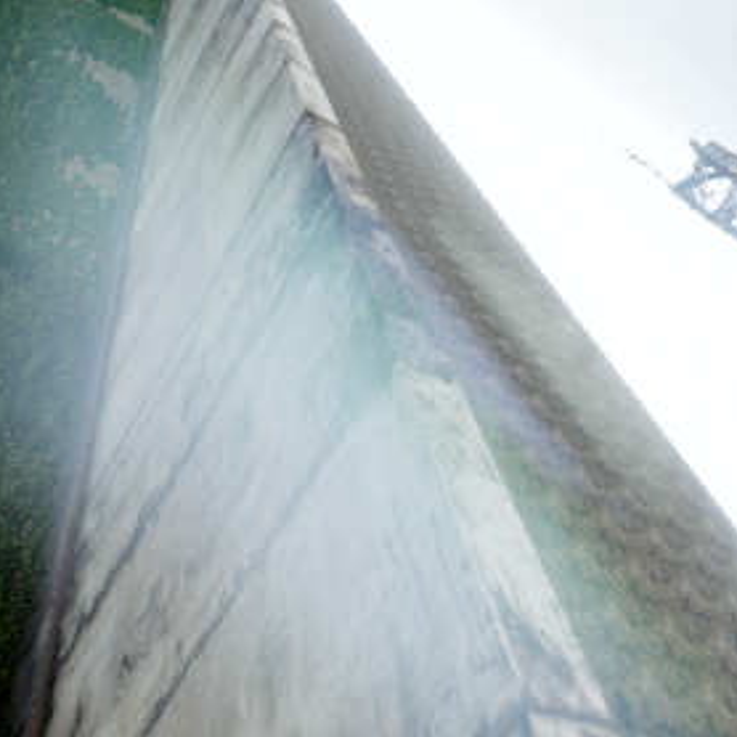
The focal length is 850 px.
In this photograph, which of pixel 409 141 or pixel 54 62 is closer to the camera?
pixel 54 62

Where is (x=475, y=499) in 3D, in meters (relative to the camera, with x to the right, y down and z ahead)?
(0.26, 0.30, 1.97)

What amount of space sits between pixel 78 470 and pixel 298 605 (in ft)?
13.6

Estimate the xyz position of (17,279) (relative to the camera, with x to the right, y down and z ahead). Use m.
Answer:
(-3.19, -0.85, 8.48)

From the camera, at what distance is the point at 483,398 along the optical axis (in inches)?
519

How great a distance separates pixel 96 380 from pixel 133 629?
367 centimetres

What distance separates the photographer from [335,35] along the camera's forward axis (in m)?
42.1

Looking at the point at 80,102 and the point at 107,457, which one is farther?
the point at 80,102

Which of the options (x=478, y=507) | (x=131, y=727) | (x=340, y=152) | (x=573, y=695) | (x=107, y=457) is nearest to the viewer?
(x=573, y=695)

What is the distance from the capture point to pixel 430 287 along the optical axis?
16.5 meters

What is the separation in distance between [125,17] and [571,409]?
14.7m

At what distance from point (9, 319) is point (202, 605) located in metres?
5.66

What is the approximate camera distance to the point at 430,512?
196 cm

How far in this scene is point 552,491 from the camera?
11692 mm

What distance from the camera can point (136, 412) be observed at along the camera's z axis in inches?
212

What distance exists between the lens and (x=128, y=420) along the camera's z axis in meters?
5.51

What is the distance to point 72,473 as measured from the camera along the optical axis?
20.7 ft

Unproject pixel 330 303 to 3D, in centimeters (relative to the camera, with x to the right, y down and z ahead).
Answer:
(-12, -24, 308)

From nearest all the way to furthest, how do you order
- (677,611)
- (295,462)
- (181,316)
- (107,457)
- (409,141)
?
(295,462), (181,316), (107,457), (677,611), (409,141)

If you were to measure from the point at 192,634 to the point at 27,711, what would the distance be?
2110mm

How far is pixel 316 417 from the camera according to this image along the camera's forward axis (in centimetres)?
279

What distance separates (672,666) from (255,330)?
7.81m

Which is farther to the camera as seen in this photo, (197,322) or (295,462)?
(197,322)
